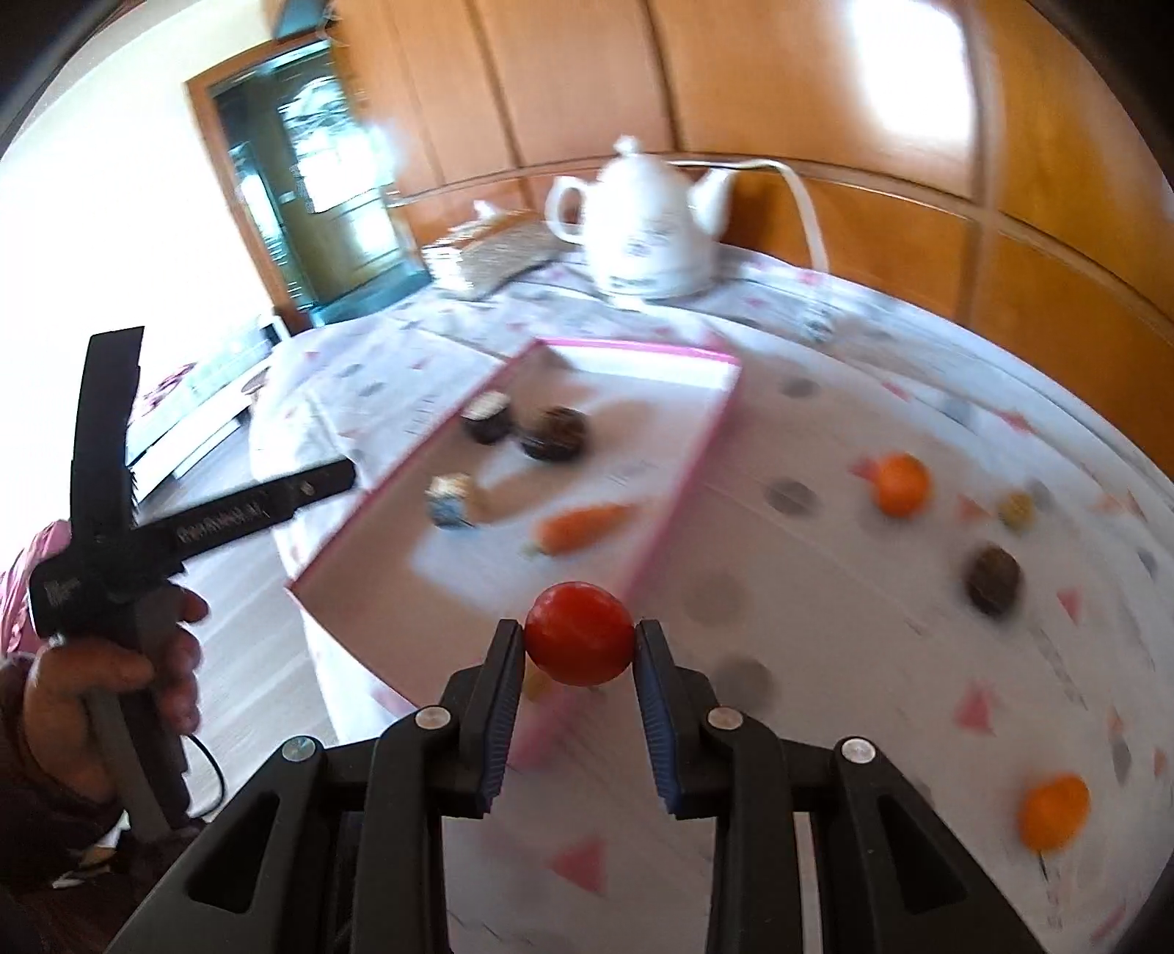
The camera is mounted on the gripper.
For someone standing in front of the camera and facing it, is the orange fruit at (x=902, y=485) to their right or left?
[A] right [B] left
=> B
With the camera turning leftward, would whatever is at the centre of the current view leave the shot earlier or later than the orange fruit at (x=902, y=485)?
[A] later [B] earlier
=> A
